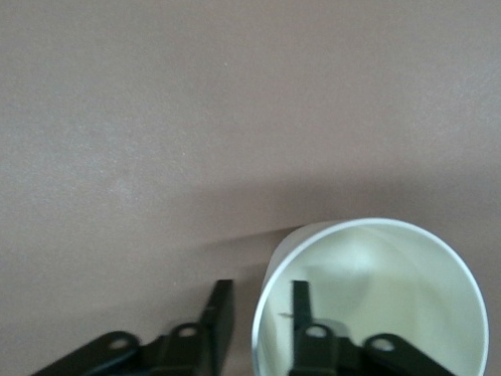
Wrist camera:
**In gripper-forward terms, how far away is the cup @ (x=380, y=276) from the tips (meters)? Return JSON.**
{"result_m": 0.03}

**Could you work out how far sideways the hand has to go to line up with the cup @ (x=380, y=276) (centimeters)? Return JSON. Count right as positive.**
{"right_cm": 6}

